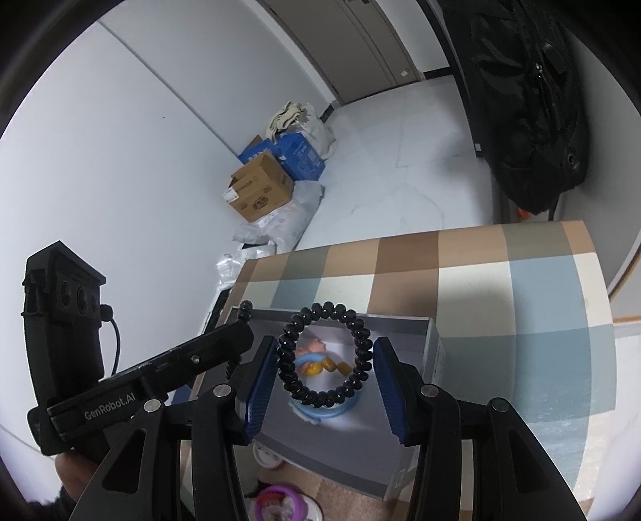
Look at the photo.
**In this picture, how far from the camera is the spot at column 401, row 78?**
Roughly 1578 mm.

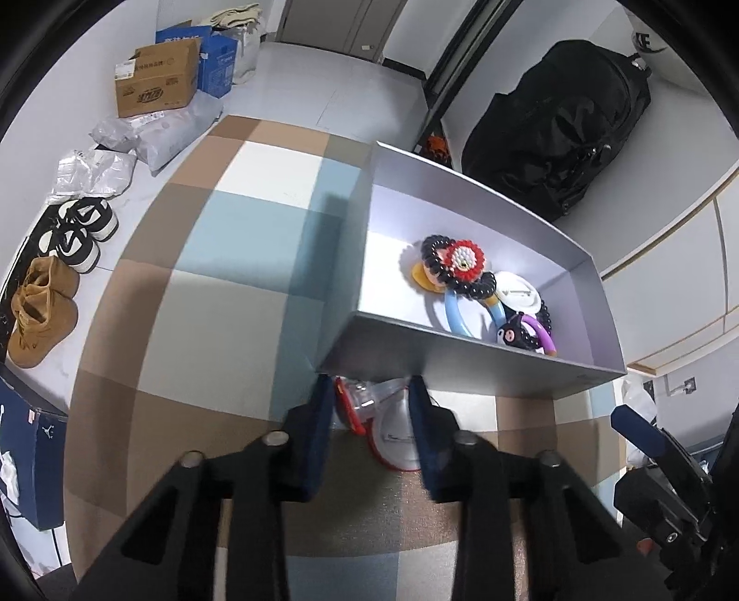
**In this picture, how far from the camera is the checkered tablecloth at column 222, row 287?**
Roughly 127 mm.

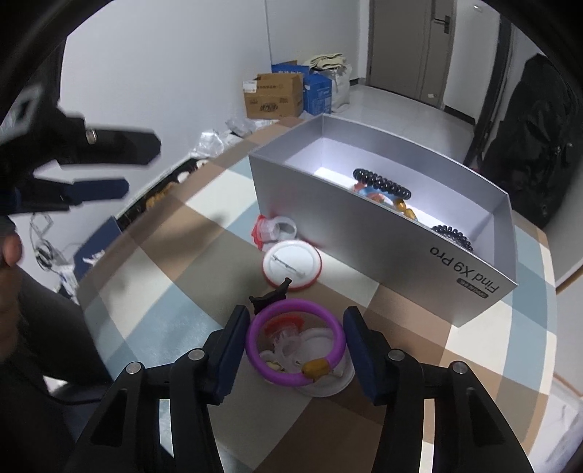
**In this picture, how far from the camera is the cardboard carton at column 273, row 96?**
Roughly 862 mm.

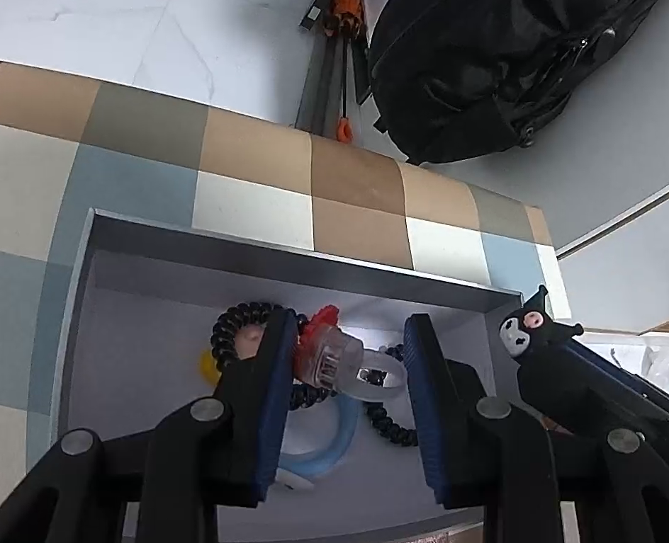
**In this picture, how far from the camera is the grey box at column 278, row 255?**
Roughly 142 mm.

